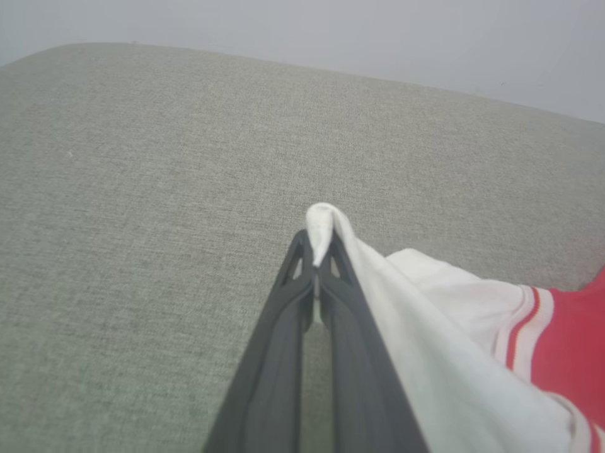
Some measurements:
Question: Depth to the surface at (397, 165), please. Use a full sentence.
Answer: Along the camera's viewing axis, the surface at (397, 165) is 22.3 cm out.

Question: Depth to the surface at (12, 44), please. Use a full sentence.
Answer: Along the camera's viewing axis, the surface at (12, 44) is 60.4 cm out.

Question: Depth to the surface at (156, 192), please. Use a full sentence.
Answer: Along the camera's viewing axis, the surface at (156, 192) is 18.7 cm out.

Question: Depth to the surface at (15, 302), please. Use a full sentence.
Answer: Along the camera's viewing axis, the surface at (15, 302) is 13.9 cm out.

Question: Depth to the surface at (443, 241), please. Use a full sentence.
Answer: Along the camera's viewing axis, the surface at (443, 241) is 17.7 cm out.

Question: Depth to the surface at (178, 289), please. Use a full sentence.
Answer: Along the camera's viewing axis, the surface at (178, 289) is 14.9 cm out.

